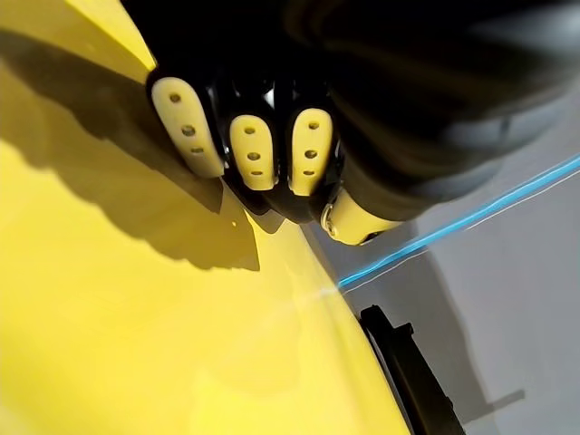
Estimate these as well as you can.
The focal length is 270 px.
Need depth of the point at (519, 129) from the camera. Roughly is fine. Tell me briefly.
Answer:
Looks like 0.06m.
The point at (500, 247) — depth? Roughly is fine. Tell me briefly.
Answer:
Roughly 0.84m from the viewpoint.
How much more distant from the viewpoint is the point at (362, 410) than the point at (174, 244)? Roughly is fine. Tell me briefly.
Answer:
by 0.07m
Please report the distance between the lens and the point at (131, 209). Roughly is fine. Answer in a sentence.
Answer:
The depth is 0.07m.
